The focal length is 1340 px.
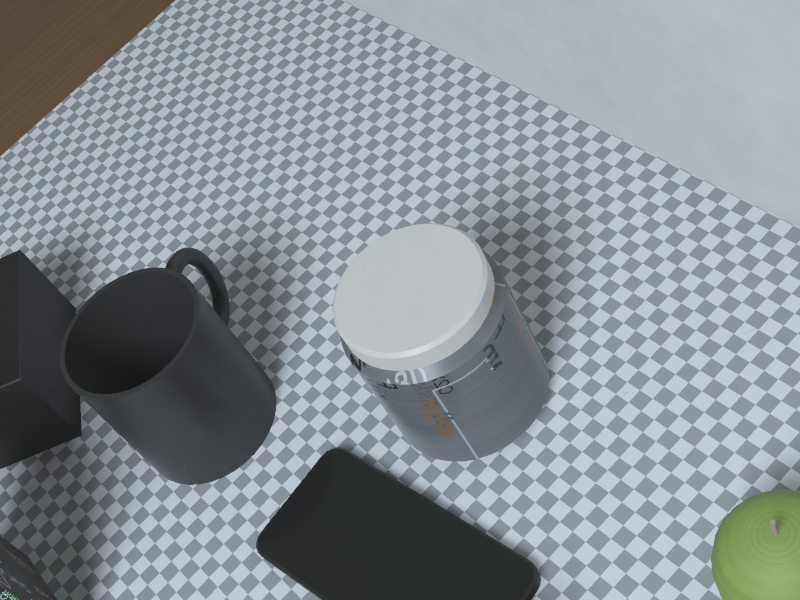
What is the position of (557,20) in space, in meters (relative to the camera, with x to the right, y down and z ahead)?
(0.089, -0.157, 0.751)

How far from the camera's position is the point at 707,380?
68.6 centimetres

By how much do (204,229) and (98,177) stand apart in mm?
123

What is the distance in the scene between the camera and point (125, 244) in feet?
3.002

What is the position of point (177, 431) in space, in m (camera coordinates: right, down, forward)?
(-0.121, 0.071, 0.726)

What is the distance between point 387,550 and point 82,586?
7.47 inches

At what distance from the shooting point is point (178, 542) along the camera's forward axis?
75.0 centimetres

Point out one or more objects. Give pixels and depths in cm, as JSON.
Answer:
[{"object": "mug", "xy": [193, 393], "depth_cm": 71.4}]

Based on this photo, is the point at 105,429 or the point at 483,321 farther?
the point at 105,429

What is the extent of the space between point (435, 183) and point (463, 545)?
0.259 m

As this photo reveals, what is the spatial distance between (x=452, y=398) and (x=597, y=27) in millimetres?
222

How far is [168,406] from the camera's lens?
2.329 feet

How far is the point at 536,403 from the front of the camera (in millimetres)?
700

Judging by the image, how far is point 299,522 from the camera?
28.25 inches

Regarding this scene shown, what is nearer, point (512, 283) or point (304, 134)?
point (512, 283)

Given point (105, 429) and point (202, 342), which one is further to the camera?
point (105, 429)

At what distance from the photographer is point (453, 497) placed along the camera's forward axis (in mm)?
701

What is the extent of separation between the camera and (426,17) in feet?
2.924
